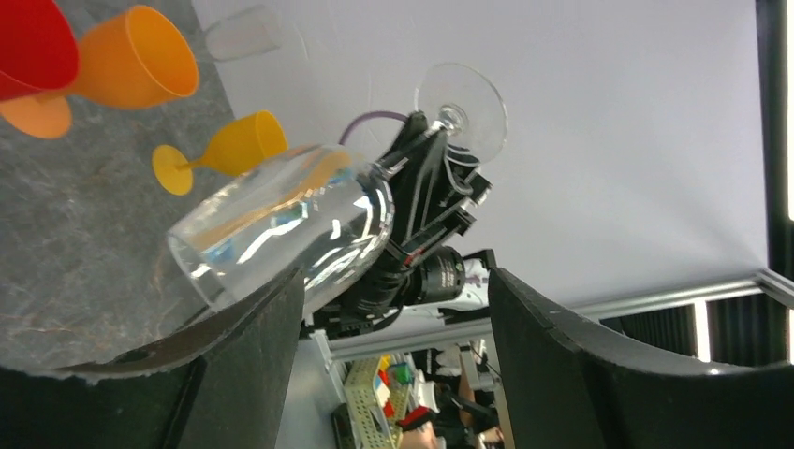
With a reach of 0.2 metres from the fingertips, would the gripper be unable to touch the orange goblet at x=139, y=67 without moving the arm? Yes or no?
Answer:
Yes.
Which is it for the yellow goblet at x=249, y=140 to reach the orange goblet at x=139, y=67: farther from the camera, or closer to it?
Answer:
Closer.
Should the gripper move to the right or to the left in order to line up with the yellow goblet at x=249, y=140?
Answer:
Left.
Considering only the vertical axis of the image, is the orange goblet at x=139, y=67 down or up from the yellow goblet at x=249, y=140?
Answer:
Up.
